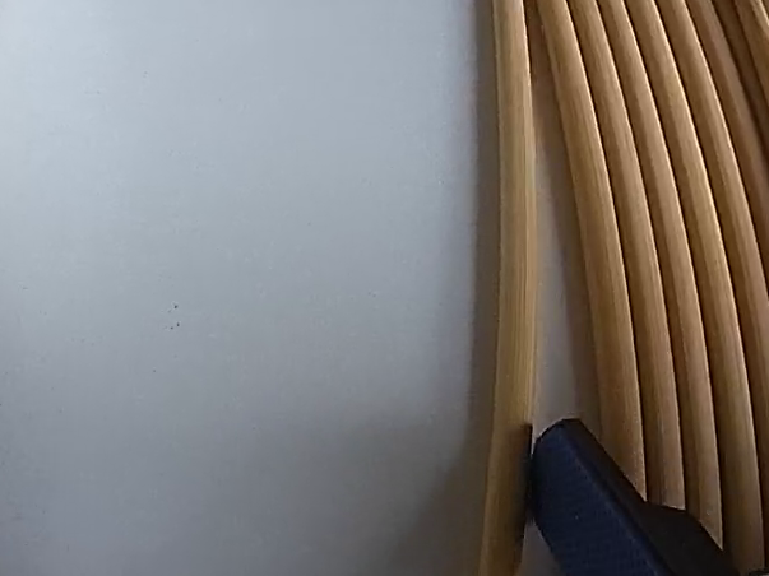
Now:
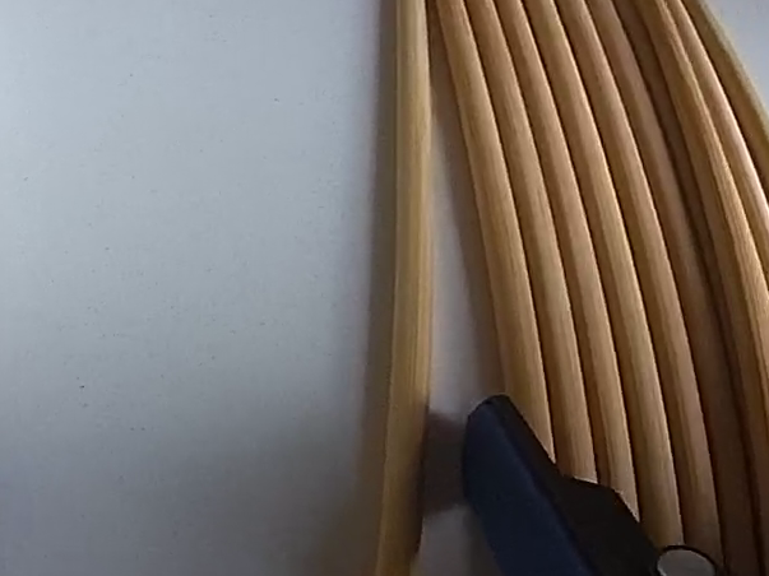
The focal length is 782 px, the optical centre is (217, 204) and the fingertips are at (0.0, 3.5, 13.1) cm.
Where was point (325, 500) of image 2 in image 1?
[427, 473]
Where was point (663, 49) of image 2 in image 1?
[747, 15]
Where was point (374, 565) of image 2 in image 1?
[479, 546]
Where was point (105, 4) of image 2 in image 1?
out of view
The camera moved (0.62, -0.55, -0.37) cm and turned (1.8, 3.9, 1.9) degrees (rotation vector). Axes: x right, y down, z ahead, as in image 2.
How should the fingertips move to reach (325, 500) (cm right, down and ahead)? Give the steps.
In image 1: (427, 473)
Lens distortion: too large to triangulate
Estimated depth: about 11.7 cm
Right of the camera: about 1.7 cm
Down from the camera: about 4.7 cm
From the fingertips = (right, down, depth) - fingertips = (1.7, 4.7, 11.7) - (0.0, 3.5, 13.1) = (1.7, 1.2, -1.4) cm
Between the fingers? yes
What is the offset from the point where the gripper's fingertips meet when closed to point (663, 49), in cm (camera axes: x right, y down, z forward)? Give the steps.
In image 1: (747, 15)
Lens distortion: too large to triangulate
Estimated depth: about 14.5 cm
Right of the camera: about 9.5 cm
Down from the camera: about -3.3 cm
From the fingertips = (right, down, depth) - fingertips = (9.5, -3.3, 14.5) - (0.0, 3.5, 13.1) = (9.5, -6.8, 1.4) cm
Between the fingers? no
